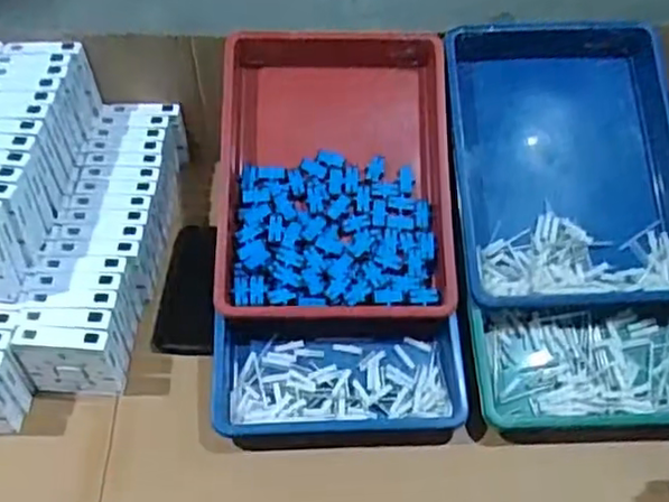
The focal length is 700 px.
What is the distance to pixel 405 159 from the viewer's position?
0.745m

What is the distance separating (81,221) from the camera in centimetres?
72.6

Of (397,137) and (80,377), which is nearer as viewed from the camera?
(80,377)

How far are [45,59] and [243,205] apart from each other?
0.894 ft

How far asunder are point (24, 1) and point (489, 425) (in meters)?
2.198

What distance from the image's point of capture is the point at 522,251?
72.1 cm

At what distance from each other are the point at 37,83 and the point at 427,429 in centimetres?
53.4

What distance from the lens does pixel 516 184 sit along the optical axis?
757mm

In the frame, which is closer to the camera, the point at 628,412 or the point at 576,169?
the point at 628,412

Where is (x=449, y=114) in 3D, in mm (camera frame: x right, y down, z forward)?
(121, -143, 730)

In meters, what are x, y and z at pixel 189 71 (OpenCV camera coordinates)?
(-0.167, -0.208, 0.806)

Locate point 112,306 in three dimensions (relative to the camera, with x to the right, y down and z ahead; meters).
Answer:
(-0.212, 0.053, 0.663)

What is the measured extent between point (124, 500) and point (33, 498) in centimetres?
8.4

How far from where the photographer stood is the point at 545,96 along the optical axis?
785 millimetres

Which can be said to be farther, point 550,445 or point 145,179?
point 145,179

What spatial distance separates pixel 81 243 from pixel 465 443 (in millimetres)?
428

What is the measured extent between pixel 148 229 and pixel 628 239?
0.503m

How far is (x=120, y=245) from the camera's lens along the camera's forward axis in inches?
27.88

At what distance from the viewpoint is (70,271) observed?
2.260 feet

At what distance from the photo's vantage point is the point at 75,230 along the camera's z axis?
0.719 meters

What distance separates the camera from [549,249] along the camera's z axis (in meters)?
0.721
